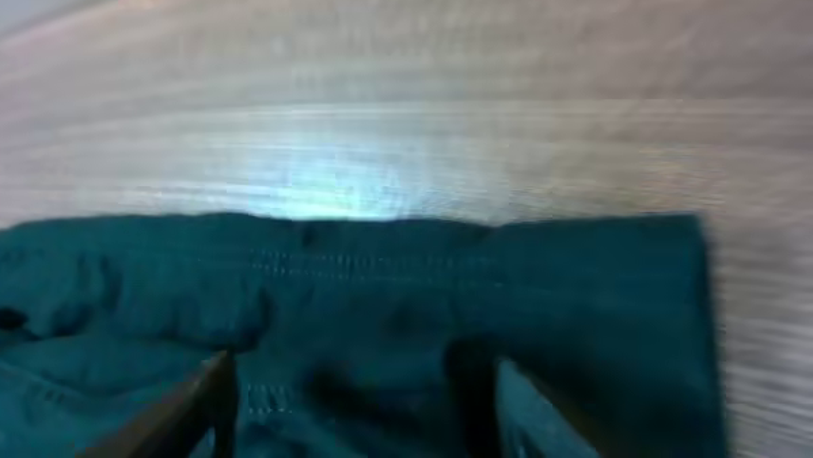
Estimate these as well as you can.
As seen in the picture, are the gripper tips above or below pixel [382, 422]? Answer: above
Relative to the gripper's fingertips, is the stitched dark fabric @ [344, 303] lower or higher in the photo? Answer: higher
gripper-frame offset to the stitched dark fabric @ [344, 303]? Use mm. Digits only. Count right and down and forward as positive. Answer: [-11, 23, 56]
